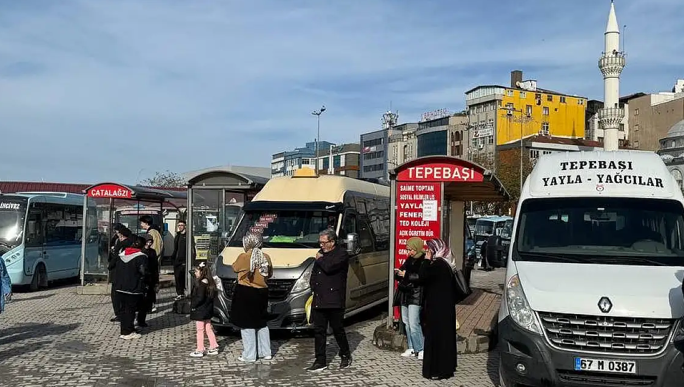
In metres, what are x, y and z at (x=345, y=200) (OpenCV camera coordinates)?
(0.08, 0.13, 14.15)

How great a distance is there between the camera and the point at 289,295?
12093 mm

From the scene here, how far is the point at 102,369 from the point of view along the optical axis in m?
10.3

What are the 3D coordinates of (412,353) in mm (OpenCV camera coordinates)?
(1031, 2324, 10933)

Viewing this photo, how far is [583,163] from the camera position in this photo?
9.30 m

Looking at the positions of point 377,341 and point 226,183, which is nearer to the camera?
point 377,341

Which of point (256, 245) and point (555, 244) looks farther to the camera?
point (256, 245)

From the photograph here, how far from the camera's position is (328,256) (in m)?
9.93

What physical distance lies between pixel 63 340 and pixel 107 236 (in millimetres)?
9105

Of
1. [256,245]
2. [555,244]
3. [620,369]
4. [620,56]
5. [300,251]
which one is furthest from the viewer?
[620,56]

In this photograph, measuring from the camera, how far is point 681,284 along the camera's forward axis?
24.1ft

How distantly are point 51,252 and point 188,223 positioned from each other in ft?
27.6

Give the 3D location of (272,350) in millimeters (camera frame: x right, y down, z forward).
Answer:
(-1047, 2381, 11584)

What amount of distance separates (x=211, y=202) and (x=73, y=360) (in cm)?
1067

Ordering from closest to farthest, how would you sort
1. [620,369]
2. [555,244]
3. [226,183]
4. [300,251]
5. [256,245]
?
[620,369] → [555,244] → [256,245] → [300,251] → [226,183]

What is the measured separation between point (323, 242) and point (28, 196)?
48.6 feet

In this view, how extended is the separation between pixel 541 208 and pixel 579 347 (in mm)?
2209

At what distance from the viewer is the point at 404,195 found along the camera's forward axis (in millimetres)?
12771

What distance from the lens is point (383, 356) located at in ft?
36.0

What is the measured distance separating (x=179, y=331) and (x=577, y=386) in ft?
27.3

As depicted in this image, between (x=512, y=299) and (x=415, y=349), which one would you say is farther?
(x=415, y=349)

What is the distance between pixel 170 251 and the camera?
3024 cm

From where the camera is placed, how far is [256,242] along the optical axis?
34.7 feet
